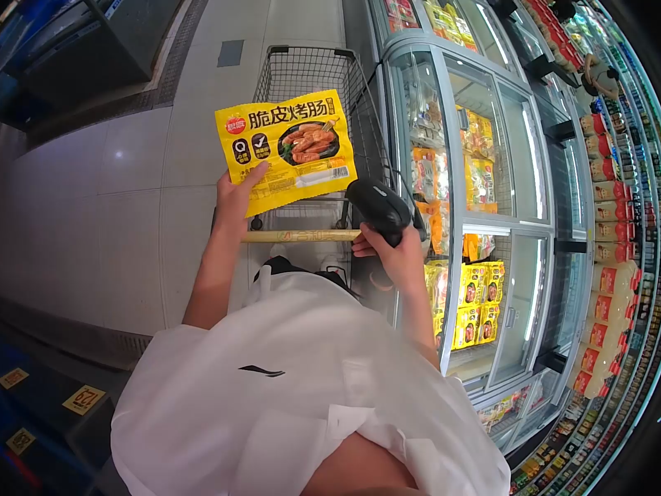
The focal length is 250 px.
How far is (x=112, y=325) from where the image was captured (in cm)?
130.8

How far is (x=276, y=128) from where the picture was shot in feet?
1.17

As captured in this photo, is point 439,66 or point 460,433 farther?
point 439,66

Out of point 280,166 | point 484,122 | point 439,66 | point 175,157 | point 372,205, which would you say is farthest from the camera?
point 175,157

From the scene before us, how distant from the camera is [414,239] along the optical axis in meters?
0.34

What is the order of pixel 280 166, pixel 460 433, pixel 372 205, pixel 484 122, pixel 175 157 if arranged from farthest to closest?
pixel 175 157, pixel 484 122, pixel 280 166, pixel 372 205, pixel 460 433

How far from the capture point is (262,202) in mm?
375

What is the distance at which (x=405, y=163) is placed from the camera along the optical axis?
897 mm

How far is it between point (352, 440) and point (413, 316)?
0.681 ft

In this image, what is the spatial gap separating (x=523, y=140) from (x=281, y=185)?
126.9 cm

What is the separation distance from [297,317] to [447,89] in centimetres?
92.8

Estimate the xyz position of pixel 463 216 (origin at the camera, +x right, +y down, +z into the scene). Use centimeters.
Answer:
(44.6, -10.3, 75.8)

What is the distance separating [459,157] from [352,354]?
30.41 inches

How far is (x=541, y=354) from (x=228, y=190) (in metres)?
1.53

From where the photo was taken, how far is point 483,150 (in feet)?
3.80

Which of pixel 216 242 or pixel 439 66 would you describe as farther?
pixel 439 66

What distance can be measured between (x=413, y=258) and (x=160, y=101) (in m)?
2.02

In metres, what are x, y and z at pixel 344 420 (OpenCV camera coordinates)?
(0.013, 0.134, 0.164)

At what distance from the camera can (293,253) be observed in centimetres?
152.4

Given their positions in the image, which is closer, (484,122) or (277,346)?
(277,346)

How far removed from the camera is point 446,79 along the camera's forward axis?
2.390 feet

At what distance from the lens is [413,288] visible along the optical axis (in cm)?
32.8

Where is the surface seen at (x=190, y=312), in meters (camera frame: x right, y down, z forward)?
(-0.219, 0.103, 0.345)
